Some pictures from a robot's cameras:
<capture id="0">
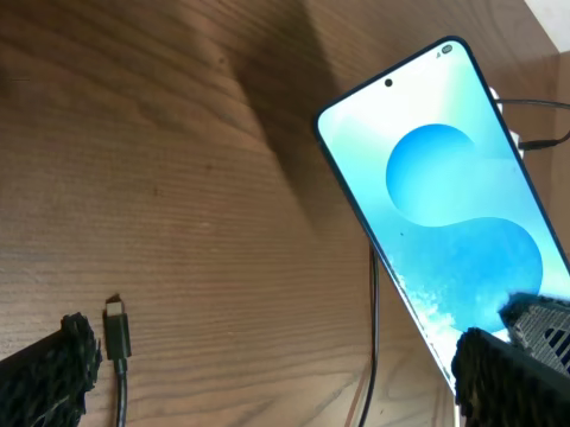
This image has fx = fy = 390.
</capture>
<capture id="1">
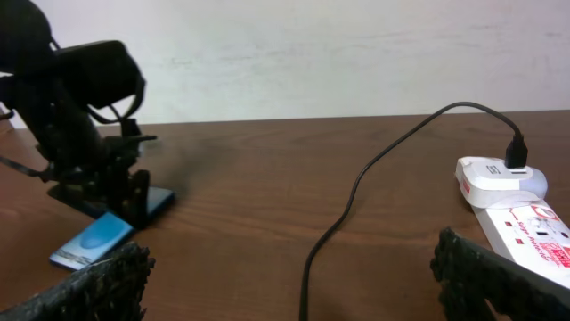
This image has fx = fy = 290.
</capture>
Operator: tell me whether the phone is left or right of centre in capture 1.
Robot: left
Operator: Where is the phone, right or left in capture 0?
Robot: right
